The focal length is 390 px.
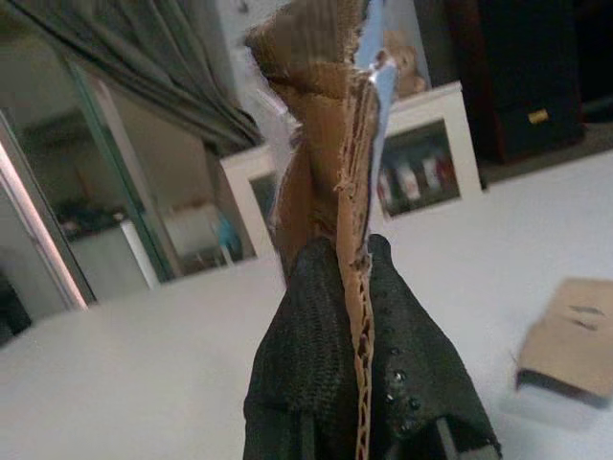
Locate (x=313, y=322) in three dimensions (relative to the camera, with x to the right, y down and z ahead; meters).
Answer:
(0.001, 0.016, 0.064)

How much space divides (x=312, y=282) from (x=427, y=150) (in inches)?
42.73

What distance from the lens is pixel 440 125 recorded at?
1044 millimetres

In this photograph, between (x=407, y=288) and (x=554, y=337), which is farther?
(x=554, y=337)

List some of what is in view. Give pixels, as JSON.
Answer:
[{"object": "torn cardboard scrap", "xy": [330, 126]}]

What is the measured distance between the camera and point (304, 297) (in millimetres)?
69

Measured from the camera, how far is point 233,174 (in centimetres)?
109.7

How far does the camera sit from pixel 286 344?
0.063m

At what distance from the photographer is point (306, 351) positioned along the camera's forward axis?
6.1cm

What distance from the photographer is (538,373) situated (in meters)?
0.263

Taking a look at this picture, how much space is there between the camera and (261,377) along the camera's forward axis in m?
0.062

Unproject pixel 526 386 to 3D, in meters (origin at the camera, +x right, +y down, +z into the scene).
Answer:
(0.144, 0.105, 0.256)

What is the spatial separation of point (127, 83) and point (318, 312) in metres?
1.461

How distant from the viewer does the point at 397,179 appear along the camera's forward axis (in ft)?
3.673

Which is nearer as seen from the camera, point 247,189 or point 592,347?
point 592,347

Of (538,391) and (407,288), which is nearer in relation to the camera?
(407,288)

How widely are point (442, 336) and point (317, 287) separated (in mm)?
23

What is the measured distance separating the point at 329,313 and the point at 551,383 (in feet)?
0.847
